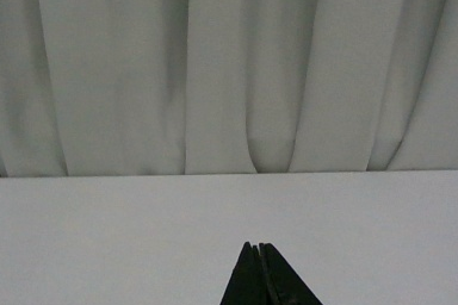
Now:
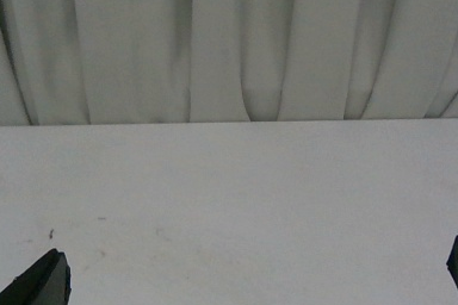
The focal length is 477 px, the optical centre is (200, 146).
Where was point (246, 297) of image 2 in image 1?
out of view
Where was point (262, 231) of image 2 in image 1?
hidden
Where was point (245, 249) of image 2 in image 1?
hidden
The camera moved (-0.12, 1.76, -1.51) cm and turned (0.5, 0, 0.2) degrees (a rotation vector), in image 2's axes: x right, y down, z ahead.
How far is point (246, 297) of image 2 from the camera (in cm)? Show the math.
Same point in image 1: out of view, so can't triangulate
Depth ≈ 40.5 cm
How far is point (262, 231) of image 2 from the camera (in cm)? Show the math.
Same point in image 1: hidden, so can't triangulate
Depth ≈ 47.7 cm
